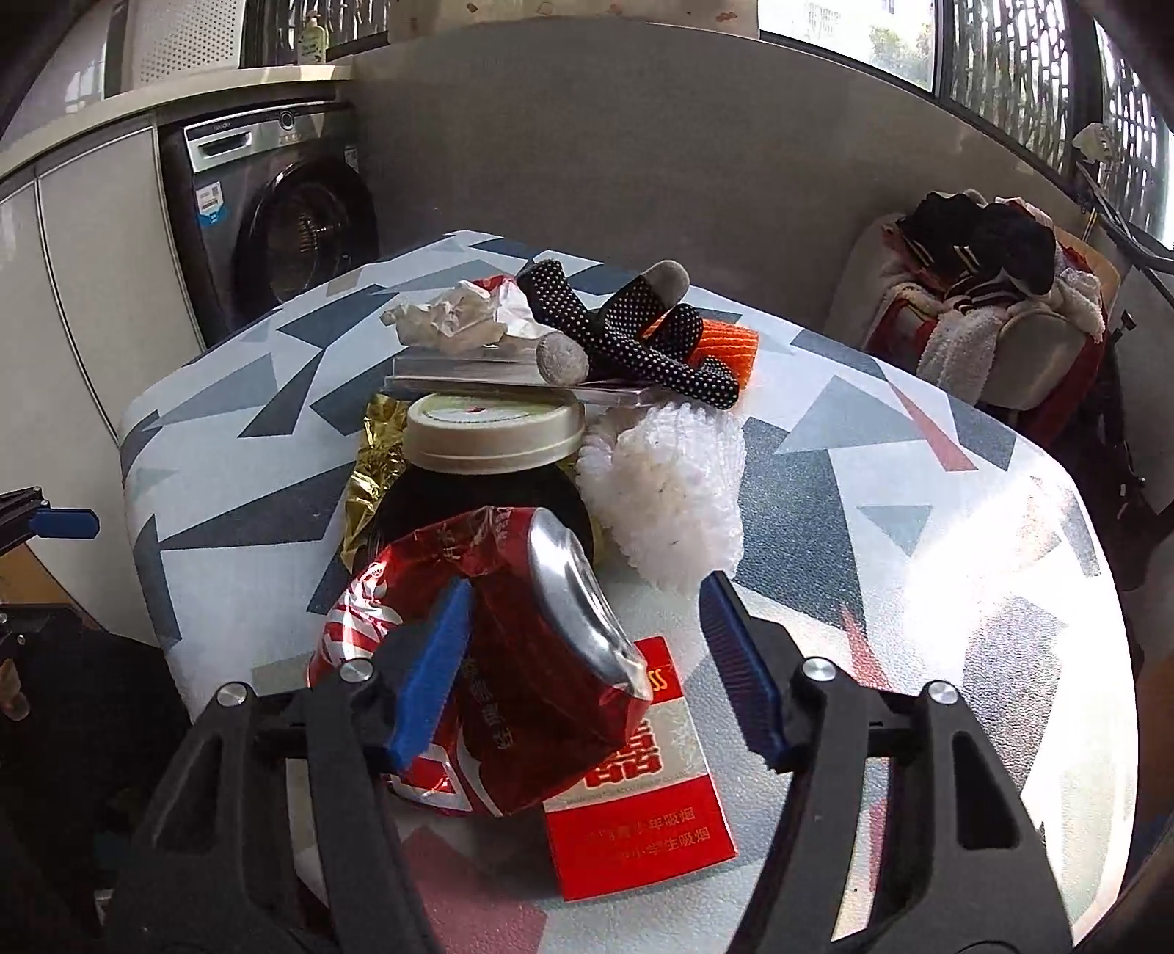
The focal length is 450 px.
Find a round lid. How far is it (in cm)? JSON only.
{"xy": [450, 435], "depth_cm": 17.7}
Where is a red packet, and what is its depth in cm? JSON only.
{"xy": [646, 820], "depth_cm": 10.7}
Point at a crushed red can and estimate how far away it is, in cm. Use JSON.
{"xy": [552, 690], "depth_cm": 11.4}
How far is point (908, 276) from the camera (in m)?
0.76
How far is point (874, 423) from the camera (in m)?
0.31
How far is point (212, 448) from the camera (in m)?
0.26
